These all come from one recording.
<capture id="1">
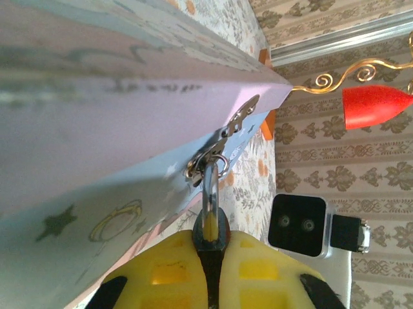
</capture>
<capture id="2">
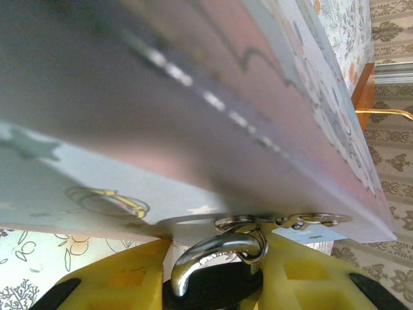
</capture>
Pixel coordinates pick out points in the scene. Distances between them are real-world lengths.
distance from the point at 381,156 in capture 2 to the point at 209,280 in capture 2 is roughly 75.7 centimetres
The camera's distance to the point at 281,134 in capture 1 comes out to 75.6 centimetres.
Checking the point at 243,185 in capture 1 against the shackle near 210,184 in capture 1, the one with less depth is the shackle near 210,184 in capture 1.
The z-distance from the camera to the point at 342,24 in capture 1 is 68.8 centimetres.
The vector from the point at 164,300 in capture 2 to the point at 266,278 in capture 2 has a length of 2.7 centimetres.
